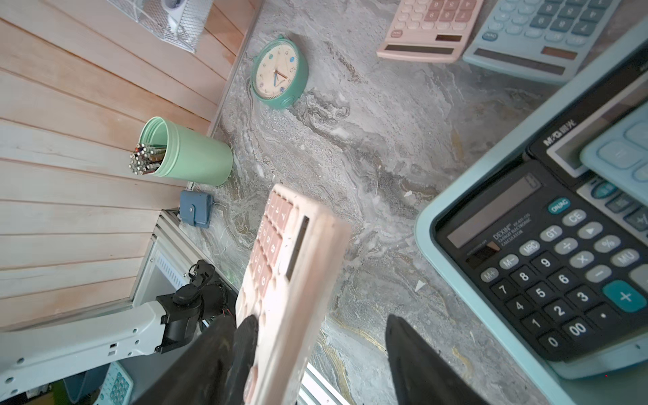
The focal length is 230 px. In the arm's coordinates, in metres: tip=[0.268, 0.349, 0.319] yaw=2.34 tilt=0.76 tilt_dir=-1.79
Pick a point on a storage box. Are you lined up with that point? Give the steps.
Storage box: pixel (424, 228)
Where the gripper would land if lowered straight down: (401, 260)
Error right in the image ≈ 0.040 m
Error up in the image ≈ 0.043 m
Image right, in the arm's axes = (cos(yaw), sin(yaw)) = (cos(2.34), sin(2.34)) = (-0.696, 0.718)
Image up, in the arm's axes = (-sin(yaw), cos(yaw)) = (-0.718, -0.696)
Move = error right · image right + error up · image up = 0.040 · (-0.696, 0.718) + 0.043 · (-0.718, -0.696) = (-0.059, -0.001) m
New position = tip + move = (0.268, 0.349) + (-0.059, -0.001) = (0.209, 0.348) m
Length of the move = √((-0.059)² + (-0.001)²) = 0.059 m
Lined up (within 0.02 m)? 0.059 ≥ 0.02, so no
